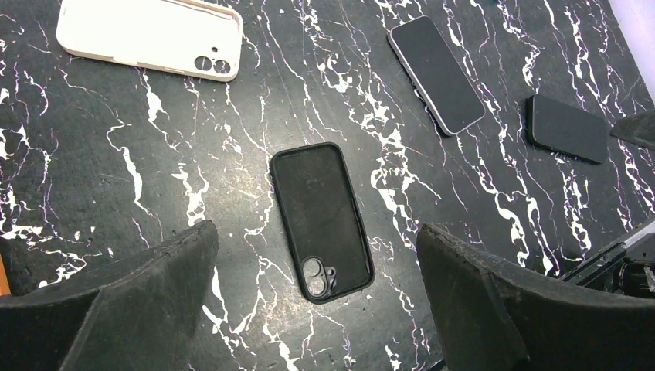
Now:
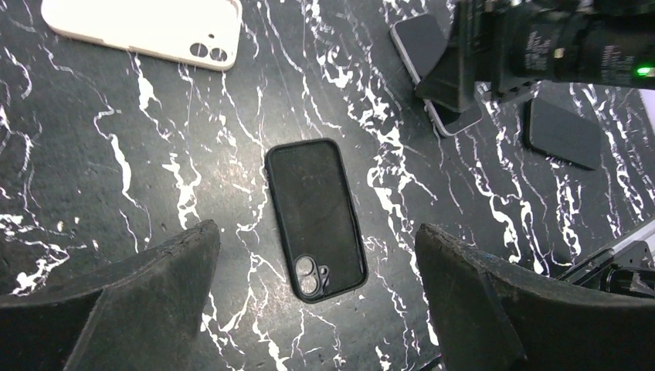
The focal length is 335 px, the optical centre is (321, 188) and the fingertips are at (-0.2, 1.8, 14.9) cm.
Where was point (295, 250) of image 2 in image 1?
[301, 252]
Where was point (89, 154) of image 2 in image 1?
[103, 166]
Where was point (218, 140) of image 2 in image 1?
[224, 148]
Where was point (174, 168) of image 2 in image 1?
[182, 176]
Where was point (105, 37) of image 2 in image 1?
[115, 55]
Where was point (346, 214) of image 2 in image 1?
[351, 215]
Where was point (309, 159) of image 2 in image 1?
[312, 163]
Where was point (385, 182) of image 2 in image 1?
[388, 183]
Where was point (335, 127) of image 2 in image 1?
[337, 131]
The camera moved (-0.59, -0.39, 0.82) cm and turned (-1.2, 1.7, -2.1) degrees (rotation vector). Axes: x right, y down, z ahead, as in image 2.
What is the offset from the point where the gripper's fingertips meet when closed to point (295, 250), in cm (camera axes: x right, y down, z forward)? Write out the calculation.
In image 1: (301, 252)
Lens distortion: small
With the camera's turn undone = (301, 252) rotated by (1.2, -1.7, 2.1) degrees = (289, 244)
Disparity in x = 289 - 295 = -6 px, too small to triangulate
Depth by eye: about 31.6 cm
Right of the camera = (x - centre x) * depth / focal length = (295 - 321) * 31.6 / 335 = -2.5 cm
Down from the camera = (y - centre y) * depth / focal length = (250 - 188) * 31.6 / 335 = 5.8 cm
From the fingertips = (right, down, depth) - fingertips = (-2.5, 5.8, 31.6) - (-0.2, 1.8, 14.9) = (-2.3, 4.0, 16.7) cm
Between the fingers? no
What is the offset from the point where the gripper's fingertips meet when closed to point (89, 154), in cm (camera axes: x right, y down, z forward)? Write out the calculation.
In image 1: (103, 166)
Lens distortion: small
With the camera's turn undone = (103, 166) rotated by (1.2, -1.7, 2.1) degrees = (89, 150)
Disparity in y = 150 - 154 = -4 px, too small to triangulate
Depth by eye: about 26.9 cm
Right of the camera: about -18.8 cm
Down from the camera: about -2.8 cm
From the fingertips = (right, down, depth) - fingertips = (-18.8, -2.8, 26.9) - (-0.2, 1.8, 14.9) = (-18.6, -4.6, 12.0) cm
Between the fingers? no
